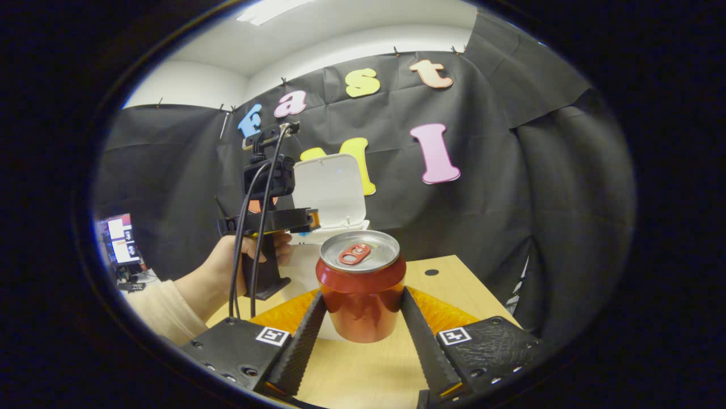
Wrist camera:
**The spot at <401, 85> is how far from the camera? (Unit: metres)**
0.721m

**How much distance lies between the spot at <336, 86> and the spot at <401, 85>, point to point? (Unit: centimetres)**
37.6cm

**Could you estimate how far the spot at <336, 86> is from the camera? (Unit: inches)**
31.8in

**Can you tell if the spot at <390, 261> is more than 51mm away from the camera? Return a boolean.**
true

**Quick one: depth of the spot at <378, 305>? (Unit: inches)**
4.0in

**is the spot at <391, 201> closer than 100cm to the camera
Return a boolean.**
true

